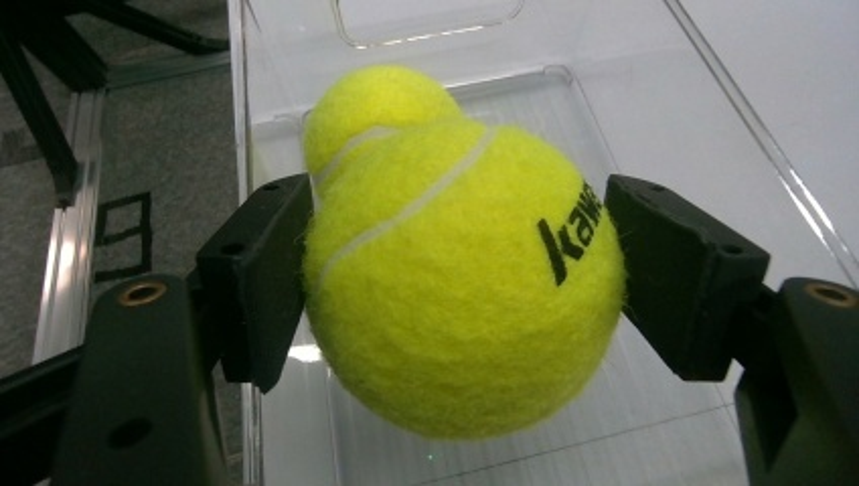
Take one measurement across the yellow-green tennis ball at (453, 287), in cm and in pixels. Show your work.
Physical size ≈ 6.5 cm
Edges: (335, 369), (592, 192)
Size in pixels = √((592 - 335)² + (369 - 192)²) = 312 px
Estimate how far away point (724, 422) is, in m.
0.166
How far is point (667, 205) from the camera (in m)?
0.092
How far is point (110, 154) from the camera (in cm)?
107.1
